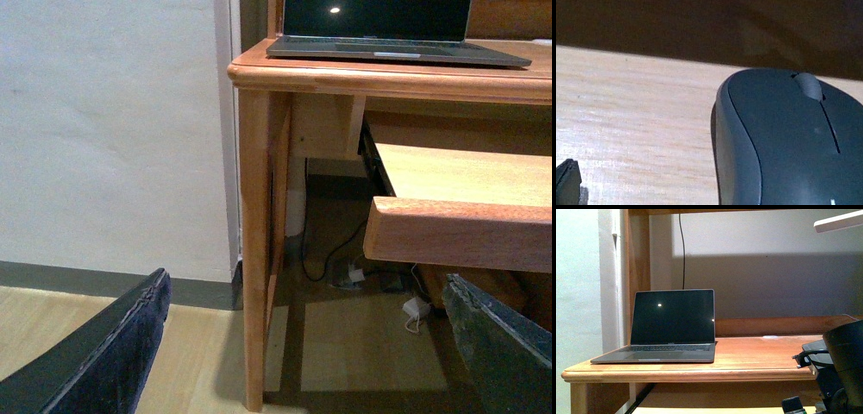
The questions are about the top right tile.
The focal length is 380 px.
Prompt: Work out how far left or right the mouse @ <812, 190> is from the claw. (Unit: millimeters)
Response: right: 21

